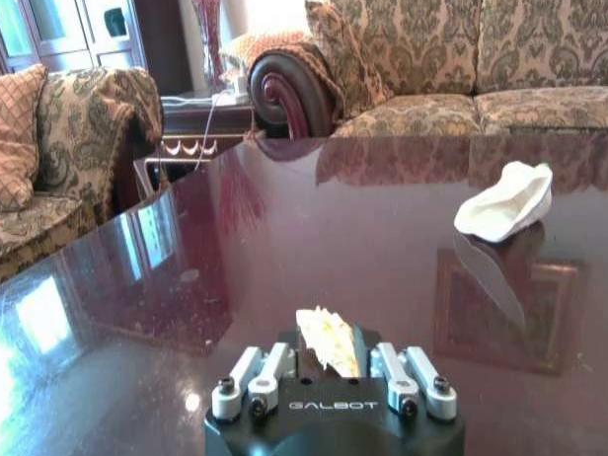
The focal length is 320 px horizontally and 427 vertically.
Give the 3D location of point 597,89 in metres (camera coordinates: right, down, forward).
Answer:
(0.992, -0.351, 1.078)

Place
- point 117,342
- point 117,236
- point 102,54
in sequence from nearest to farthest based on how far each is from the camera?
point 117,342
point 117,236
point 102,54

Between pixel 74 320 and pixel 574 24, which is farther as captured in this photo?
pixel 574 24

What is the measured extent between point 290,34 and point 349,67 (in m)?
0.635

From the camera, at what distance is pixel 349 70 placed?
1249mm

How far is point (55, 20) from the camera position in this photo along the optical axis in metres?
2.274

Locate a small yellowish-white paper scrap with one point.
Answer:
(329,341)

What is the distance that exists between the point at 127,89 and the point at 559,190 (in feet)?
3.391

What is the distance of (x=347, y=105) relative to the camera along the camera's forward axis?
4.103ft

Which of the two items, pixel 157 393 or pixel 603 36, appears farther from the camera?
pixel 603 36

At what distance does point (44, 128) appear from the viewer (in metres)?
0.914

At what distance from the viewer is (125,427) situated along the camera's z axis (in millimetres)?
196

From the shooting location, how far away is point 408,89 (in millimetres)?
1534

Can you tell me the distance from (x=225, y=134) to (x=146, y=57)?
1020 mm

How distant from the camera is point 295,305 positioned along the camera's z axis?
28.0cm

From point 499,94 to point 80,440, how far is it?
1502 millimetres

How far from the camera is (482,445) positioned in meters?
0.166

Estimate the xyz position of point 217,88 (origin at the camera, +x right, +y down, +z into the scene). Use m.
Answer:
(-0.556, -0.674, 2.080)
